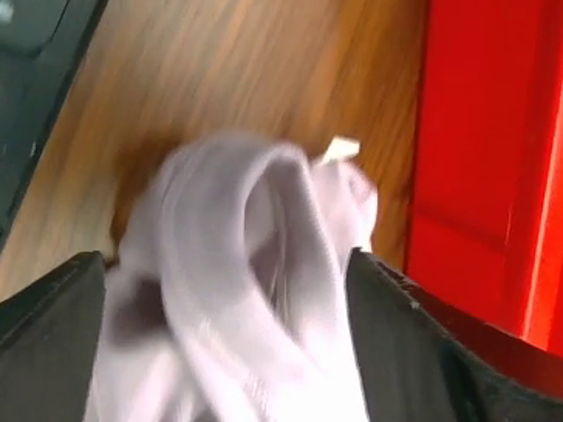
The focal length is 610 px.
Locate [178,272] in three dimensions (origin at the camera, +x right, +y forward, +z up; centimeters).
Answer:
(-3.0, 17.5, -1.8)

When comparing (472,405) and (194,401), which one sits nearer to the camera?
(472,405)

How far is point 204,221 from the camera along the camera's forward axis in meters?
0.171

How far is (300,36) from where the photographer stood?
0.712 ft

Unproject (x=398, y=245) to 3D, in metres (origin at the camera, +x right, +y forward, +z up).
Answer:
(0.050, 0.268, -0.015)

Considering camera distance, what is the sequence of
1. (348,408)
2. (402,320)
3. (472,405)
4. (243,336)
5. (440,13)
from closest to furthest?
(472,405) → (402,320) → (243,336) → (348,408) → (440,13)

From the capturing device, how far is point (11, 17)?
165 mm

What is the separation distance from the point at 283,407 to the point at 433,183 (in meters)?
0.104

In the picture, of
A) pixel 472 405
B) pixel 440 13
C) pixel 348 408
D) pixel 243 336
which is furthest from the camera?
pixel 440 13

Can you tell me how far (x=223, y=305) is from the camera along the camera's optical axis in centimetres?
17.9

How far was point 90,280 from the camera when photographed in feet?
0.436

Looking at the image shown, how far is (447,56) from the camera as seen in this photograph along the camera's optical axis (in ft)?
0.750

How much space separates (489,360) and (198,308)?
110 millimetres

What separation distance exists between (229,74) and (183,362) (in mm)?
97

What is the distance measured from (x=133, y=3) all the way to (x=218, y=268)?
86 millimetres

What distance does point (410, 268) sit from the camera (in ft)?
0.871

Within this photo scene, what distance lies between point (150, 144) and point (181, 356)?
7.0 cm

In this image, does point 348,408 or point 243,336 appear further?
point 348,408

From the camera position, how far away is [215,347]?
0.189 m

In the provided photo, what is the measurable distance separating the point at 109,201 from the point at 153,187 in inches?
0.90

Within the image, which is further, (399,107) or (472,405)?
(399,107)

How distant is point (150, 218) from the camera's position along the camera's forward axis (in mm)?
183

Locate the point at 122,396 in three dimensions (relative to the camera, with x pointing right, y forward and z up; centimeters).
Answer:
(-5.0, 18.8, -5.8)
